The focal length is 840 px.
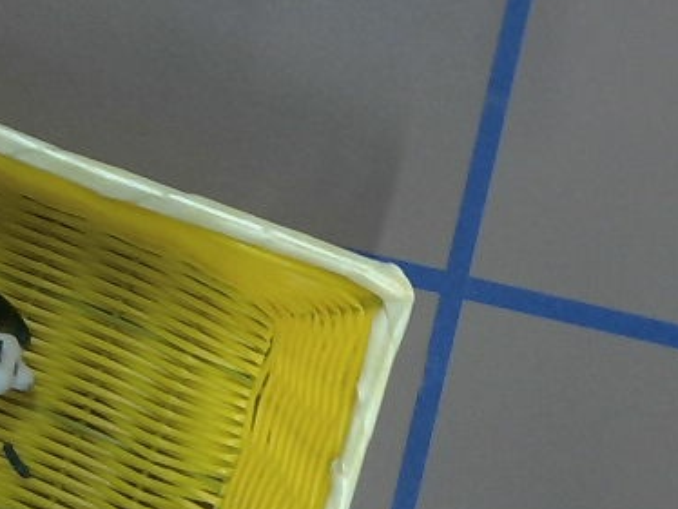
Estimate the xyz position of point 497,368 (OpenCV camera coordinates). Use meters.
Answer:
(0.067, 0.048, 0.361)

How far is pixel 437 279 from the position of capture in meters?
0.357

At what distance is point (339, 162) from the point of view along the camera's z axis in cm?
35.1

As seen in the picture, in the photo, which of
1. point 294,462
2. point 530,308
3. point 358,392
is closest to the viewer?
point 358,392

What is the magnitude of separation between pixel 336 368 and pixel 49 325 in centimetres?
12.5

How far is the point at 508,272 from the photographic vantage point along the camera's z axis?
0.360 meters

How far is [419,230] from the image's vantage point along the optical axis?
0.356 m

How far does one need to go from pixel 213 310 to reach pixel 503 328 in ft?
0.402

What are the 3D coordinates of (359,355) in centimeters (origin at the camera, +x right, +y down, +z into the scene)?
(0.7, 3.4, 28.5)

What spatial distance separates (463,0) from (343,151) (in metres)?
0.081

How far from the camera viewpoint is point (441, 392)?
1.178ft

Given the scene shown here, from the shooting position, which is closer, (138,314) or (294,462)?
(294,462)

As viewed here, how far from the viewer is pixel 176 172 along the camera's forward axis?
0.345 m

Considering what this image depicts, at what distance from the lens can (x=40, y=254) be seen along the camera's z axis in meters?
0.333

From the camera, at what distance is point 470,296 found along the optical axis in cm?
35.9

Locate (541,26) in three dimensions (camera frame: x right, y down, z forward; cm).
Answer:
(8.6, -9.7, 35.7)

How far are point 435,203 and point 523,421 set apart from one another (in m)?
0.099

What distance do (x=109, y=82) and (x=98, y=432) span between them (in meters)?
0.144

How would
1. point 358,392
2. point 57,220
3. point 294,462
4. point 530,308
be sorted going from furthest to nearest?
point 530,308
point 57,220
point 294,462
point 358,392

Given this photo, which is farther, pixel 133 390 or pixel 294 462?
pixel 133 390

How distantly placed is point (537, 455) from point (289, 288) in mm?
139

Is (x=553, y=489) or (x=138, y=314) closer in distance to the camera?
(x=138, y=314)

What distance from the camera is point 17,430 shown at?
336mm
